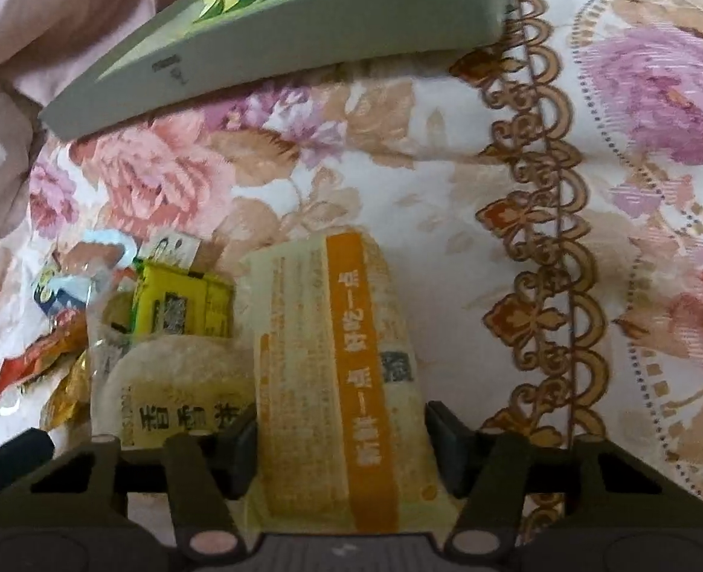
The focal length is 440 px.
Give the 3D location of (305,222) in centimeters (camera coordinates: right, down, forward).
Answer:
(-2.5, -3.4, 24.0)

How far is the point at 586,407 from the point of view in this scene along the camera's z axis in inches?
5.58

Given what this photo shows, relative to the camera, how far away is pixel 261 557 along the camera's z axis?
0.05 m

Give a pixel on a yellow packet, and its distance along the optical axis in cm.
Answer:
(179,301), 21.6 cm

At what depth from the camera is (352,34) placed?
6.31 inches

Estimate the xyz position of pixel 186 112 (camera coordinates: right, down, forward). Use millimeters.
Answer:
(-103, -110, 254)

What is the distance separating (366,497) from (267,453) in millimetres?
29

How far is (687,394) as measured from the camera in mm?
124

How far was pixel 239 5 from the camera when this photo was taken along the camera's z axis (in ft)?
1.19

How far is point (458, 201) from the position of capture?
0.675ft

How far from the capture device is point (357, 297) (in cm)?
13.2

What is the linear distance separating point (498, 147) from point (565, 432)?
0.404 feet

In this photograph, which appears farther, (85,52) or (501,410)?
(85,52)

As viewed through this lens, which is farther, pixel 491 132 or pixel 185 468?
pixel 491 132

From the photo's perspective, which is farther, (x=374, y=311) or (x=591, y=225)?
(x=591, y=225)

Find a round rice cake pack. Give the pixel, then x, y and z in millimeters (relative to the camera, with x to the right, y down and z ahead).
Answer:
(176, 386), at (-69, 39, 164)

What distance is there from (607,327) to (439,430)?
9.3cm

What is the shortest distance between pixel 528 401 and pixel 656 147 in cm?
11.9

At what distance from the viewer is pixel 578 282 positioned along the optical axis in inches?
6.52
